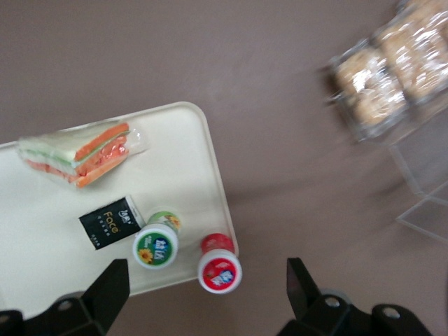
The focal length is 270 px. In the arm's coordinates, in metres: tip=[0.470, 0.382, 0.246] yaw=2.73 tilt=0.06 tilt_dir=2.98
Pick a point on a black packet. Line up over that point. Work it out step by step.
Black packet: at (115, 220)
Going straight down, the gripper lands at: (212, 184)
Error right in the picture ≈ -0.137 m
Error up in the picture ≈ -0.043 m
Picture right, in the arm's axes = (cos(yaw), sin(yaw)) = (cos(2.73), sin(2.73)) = (-0.916, 0.400)
Picture up, in the arm's axes = (-sin(yaw), cos(yaw)) = (-0.400, -0.916)
Move = error right · picture right + error up · picture up = -0.137 · (-0.916, 0.400) + (-0.043) · (-0.400, -0.916) = (0.143, -0.015) m
Target = tip + move = (0.470, 0.382) + (0.143, -0.015) = (0.613, 0.367) m
Length of the move = √(0.143² + (-0.015)²) = 0.144 m
Lined up already (within 0.02 m)? 0.144 ≥ 0.02, so no
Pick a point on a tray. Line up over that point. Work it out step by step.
Tray: at (50, 260)
Going straight down, the gripper lands at: (212, 184)
Error right in the picture ≈ -0.250 m
Error up in the picture ≈ -0.110 m
Picture right, in the arm's axes = (cos(yaw), sin(yaw)) = (cos(2.73), sin(2.73)) = (-0.916, 0.400)
Picture up, in the arm's axes = (-sin(yaw), cos(yaw)) = (-0.400, -0.916)
Move = error right · picture right + error up · picture up = -0.250 · (-0.916, 0.400) + (-0.110) · (-0.400, -0.916) = (0.273, 0.001) m
Target = tip + move = (0.470, 0.382) + (0.273, 0.001) = (0.743, 0.383) m
Length of the move = √(0.273² + 0.001²) = 0.273 m
Lined up already (within 0.02 m)? 0.273 ≥ 0.02, so no
